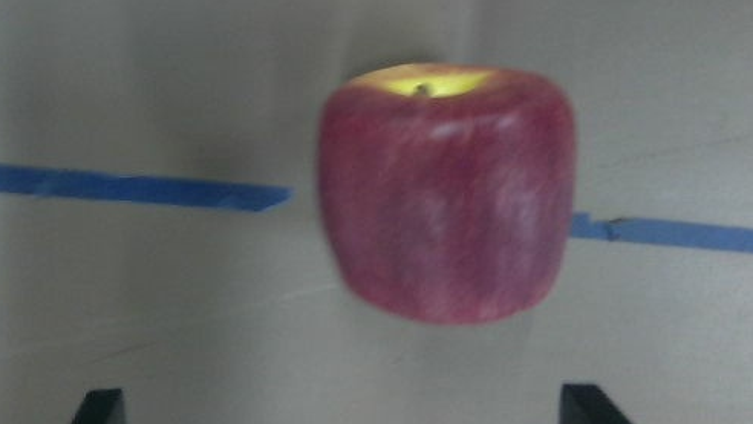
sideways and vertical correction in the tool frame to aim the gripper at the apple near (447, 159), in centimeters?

right 3.0, then up 5.1

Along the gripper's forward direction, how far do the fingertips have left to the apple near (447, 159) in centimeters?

2.9

